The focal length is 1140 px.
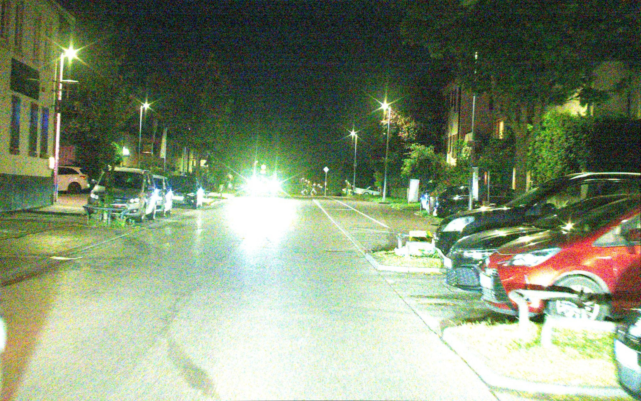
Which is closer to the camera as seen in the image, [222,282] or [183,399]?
[183,399]

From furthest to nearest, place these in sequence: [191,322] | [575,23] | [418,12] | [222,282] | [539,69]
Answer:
[539,69] > [418,12] > [575,23] > [222,282] > [191,322]

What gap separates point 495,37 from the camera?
19.7m

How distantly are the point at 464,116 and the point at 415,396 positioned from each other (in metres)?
64.7

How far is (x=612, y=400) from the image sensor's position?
7.90m

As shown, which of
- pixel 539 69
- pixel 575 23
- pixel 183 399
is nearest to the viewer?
pixel 183 399

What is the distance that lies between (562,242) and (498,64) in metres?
9.27

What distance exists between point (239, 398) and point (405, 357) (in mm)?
2411

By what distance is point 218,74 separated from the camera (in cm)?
5950

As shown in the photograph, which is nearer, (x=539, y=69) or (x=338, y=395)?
(x=338, y=395)

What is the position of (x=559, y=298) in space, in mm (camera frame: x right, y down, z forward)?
(2252, 945, 10696)

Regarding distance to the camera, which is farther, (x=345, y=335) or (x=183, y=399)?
(x=345, y=335)

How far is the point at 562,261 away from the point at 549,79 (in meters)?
8.66

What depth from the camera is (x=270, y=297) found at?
1481 centimetres

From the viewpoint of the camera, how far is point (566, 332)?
10416 mm

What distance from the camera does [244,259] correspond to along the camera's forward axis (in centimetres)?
2137

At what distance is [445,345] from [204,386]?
2983mm

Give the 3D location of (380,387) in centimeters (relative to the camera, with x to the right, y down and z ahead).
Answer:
(46, 141, 849)

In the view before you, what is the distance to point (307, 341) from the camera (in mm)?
10835

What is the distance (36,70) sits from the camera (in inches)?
1493

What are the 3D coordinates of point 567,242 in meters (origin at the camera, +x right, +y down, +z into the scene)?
(2.58, 0.47, 11.84)

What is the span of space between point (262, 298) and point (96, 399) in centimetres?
688

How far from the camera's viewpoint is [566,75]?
1932 cm
